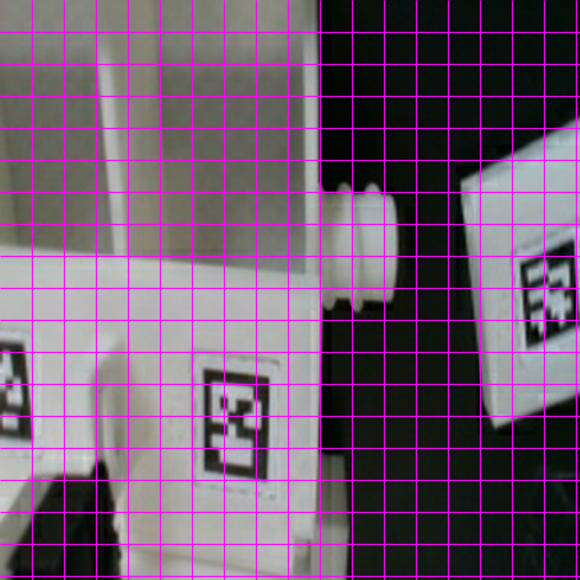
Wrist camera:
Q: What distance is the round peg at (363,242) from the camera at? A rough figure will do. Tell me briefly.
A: The camera sees the round peg at (363,242) at a depth of 5 in.
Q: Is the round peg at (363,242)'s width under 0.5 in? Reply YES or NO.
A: NO
